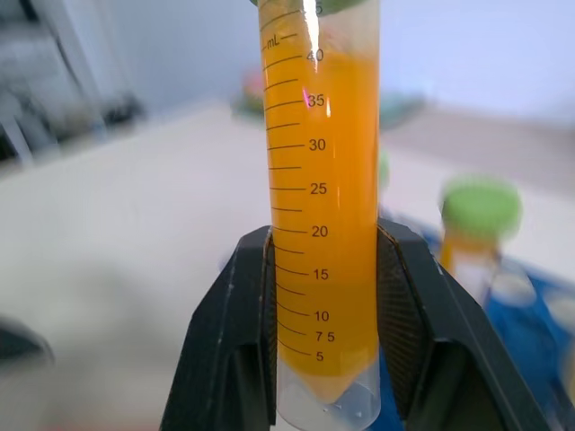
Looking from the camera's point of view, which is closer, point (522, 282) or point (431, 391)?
point (431, 391)

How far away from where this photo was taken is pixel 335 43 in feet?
0.24

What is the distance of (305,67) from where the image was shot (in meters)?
0.07

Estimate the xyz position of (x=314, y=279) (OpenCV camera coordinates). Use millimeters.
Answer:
(7, 15, 84)

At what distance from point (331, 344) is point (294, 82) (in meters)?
0.06

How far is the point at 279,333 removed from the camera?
0.306 feet

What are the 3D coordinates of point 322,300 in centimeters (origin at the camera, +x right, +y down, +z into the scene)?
(0.9, 2.0, 8.5)

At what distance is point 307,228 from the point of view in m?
0.08

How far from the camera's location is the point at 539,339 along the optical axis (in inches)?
7.16

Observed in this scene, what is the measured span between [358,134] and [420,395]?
0.175 ft

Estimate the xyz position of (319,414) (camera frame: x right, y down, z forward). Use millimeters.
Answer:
(9, 53, 95)

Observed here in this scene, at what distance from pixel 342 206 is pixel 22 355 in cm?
16.1

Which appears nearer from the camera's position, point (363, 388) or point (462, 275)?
point (363, 388)

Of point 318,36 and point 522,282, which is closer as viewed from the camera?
point 318,36

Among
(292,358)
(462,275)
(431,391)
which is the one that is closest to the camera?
(431,391)

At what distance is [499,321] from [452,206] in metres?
0.08

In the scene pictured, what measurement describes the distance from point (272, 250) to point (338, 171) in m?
0.03

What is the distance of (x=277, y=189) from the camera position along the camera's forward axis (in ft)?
0.28

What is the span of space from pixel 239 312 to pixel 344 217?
3.2cm

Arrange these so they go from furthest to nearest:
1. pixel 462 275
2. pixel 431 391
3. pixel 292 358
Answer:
pixel 462 275 > pixel 292 358 > pixel 431 391

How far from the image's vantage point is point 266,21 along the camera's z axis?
79mm

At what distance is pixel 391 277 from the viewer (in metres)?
0.08

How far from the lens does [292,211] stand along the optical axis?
8.3 centimetres
